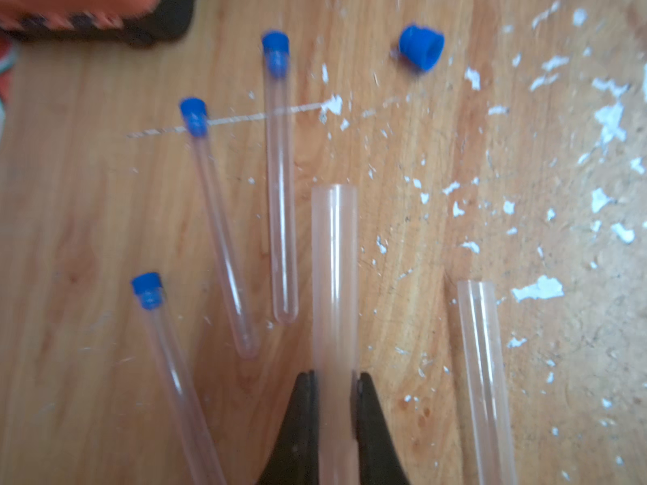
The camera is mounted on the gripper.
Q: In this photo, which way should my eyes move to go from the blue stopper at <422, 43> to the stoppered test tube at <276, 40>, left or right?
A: left
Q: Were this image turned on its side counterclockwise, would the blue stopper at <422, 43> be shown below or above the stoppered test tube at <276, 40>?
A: above
